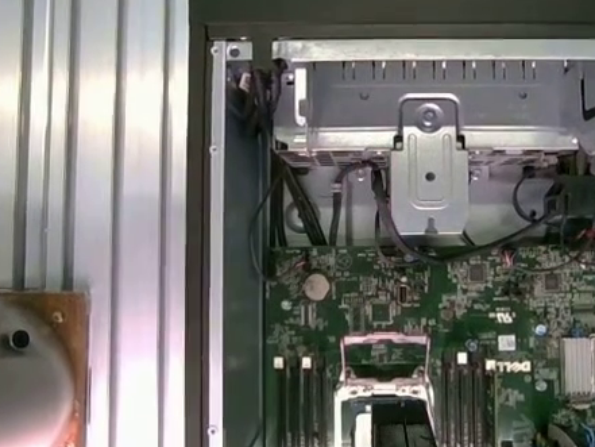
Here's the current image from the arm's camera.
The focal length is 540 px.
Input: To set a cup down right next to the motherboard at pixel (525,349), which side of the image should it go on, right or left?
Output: right
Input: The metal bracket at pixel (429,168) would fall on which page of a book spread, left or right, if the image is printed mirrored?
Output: left
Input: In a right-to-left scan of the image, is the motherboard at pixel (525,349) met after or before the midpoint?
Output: before
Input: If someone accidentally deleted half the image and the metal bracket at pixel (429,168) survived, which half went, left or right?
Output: left
